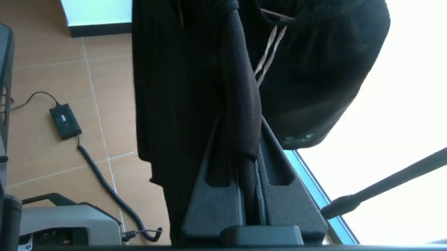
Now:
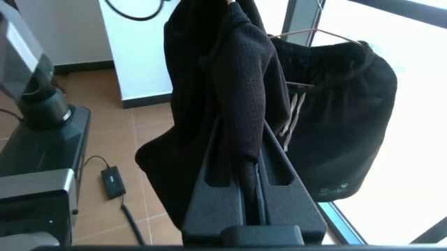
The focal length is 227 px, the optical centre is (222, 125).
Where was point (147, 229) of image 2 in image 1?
[108, 169]
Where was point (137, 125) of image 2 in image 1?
[90, 58]
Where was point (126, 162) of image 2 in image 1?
[80, 101]
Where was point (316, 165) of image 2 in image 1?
[287, 112]
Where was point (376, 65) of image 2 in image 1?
[371, 2]
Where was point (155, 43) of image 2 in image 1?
out of view
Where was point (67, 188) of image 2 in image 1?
out of view
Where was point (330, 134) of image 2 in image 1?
[307, 80]
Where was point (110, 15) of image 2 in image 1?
out of view
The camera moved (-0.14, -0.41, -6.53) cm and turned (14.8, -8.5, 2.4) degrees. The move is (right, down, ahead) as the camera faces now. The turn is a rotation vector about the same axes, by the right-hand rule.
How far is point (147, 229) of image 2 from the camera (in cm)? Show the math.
Match in image 1: (108, 169)
Lens distortion: small
Corrected for the turn = (108, 169) rotated by (-14.8, 8.5, -2.4) degrees = (143, 234)
Shift in y = 234 - 229 = 5 px, too small to triangulate
Depth ~ 121.0 cm
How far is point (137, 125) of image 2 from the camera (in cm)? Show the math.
Match in image 1: (90, 58)
Lens distortion: small
Corrected for the turn = (90, 58) rotated by (-14.8, 8.5, -2.4) degrees = (134, 125)
Shift in x = 134 - 137 = -3 px, too small to triangulate
Depth ~ 182.6 cm
